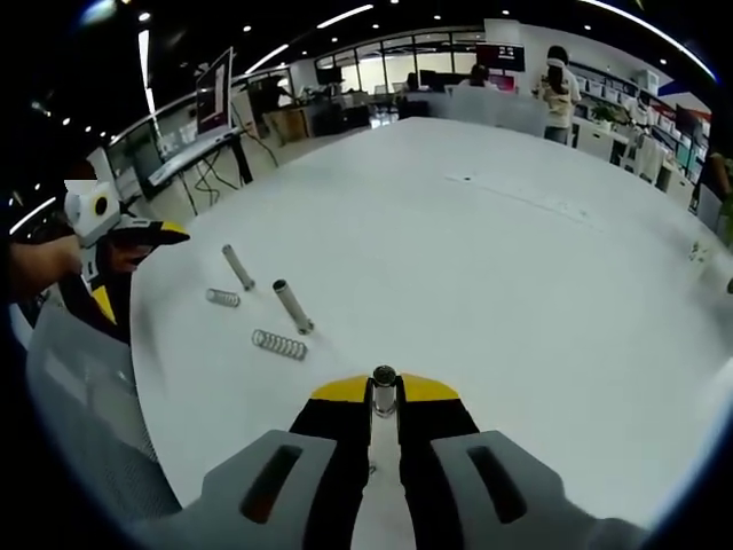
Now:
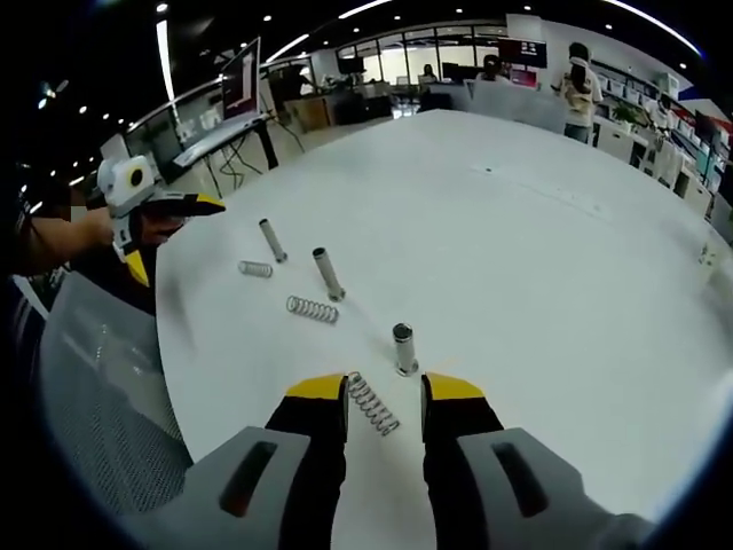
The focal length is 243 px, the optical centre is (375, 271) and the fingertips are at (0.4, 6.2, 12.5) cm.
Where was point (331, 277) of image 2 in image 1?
[296, 310]
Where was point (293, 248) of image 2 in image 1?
[260, 274]
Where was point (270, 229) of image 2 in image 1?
[234, 256]
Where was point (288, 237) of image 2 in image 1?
[254, 263]
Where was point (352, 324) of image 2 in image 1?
[322, 360]
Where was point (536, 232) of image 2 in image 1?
[520, 243]
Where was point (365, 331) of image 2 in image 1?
[338, 367]
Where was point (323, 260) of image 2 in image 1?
[285, 293]
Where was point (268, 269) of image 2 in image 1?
[235, 299]
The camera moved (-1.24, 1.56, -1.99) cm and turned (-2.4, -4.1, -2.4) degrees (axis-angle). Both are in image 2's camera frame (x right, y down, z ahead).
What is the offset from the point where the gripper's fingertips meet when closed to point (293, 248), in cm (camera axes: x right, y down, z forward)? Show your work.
Match in image 1: (260, 274)
Lens distortion: too large to triangulate
Estimated depth ≈ 30.1 cm
Right of the camera ≈ -10.6 cm
Down from the camera ≈ -3.0 cm
From the fingertips = (right, down, depth) - fingertips = (-10.6, -3.0, 30.1) - (0.4, 6.2, 12.5) = (-11.0, -9.2, 17.6) cm
Between the fingers? no
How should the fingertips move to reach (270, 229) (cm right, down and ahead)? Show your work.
Match in image 1: (234, 256)
Lens distortion: too large to triangulate
Estimated depth ≈ 25.6 cm
Right of the camera ≈ -12.0 cm
Down from the camera ≈ -4.7 cm
From the fingertips = (right, down, depth) - fingertips = (-12.0, -4.7, 25.6) - (0.4, 6.2, 12.5) = (-12.4, -10.9, 13.1) cm
Between the fingers? no
